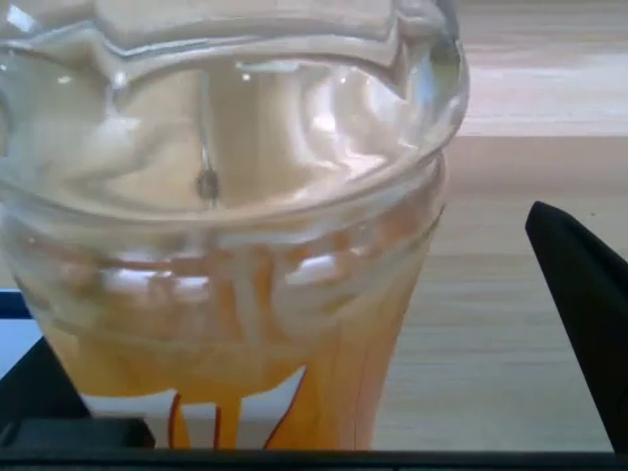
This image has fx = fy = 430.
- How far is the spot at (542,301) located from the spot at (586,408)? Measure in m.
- ~0.072 m
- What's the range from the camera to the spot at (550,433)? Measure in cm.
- ~18.2 cm
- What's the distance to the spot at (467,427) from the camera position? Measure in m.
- ~0.187 m
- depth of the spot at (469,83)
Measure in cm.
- ~42.5 cm
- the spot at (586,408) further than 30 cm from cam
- nope
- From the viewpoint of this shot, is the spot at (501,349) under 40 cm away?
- yep
